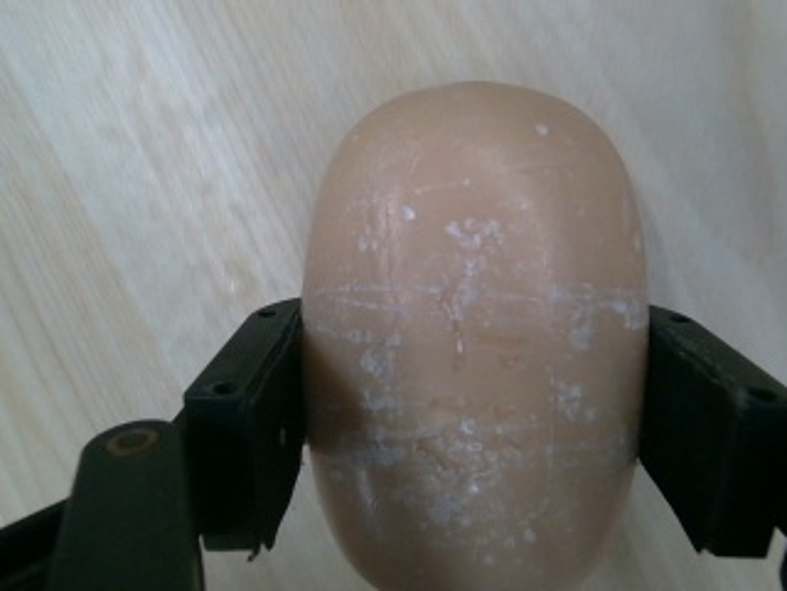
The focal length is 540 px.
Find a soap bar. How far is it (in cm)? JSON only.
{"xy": [475, 299], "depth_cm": 6.8}
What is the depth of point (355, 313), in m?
0.072
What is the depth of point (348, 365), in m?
0.073
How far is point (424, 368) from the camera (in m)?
0.070
